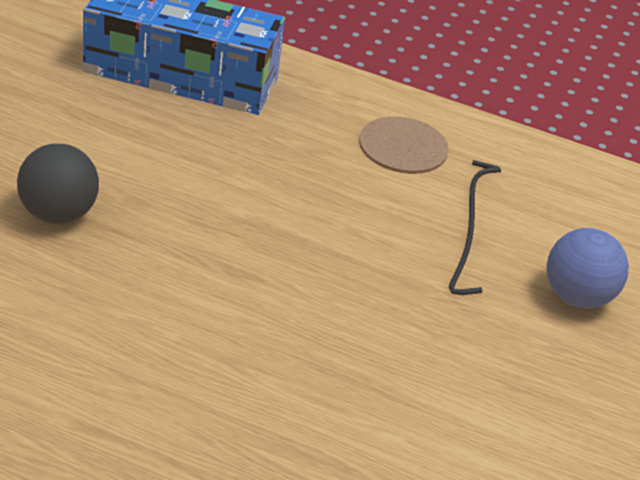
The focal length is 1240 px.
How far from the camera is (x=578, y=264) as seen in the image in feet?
3.263

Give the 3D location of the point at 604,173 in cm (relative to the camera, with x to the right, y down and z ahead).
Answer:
(27.3, -6.4, 118.7)

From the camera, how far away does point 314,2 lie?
2741mm

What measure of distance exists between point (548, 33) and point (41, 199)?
1.968 metres

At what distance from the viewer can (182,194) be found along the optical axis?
108.4 cm

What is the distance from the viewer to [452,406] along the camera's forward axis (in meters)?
0.934

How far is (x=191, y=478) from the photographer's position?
33.56 inches

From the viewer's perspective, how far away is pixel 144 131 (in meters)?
1.146

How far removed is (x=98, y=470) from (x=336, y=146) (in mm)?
436

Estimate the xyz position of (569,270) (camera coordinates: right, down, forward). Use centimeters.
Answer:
(20.1, 2.5, 99.8)

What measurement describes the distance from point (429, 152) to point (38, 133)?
1.191ft

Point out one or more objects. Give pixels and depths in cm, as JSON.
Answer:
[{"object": "box", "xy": [186, 48], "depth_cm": 116.0}]

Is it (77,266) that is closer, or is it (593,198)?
(77,266)

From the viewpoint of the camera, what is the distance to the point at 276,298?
3.278ft

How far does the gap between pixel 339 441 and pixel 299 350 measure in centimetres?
9.3

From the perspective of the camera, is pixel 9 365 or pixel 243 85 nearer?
pixel 9 365

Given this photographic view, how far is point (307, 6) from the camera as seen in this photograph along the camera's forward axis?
8.938ft

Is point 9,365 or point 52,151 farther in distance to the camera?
point 52,151
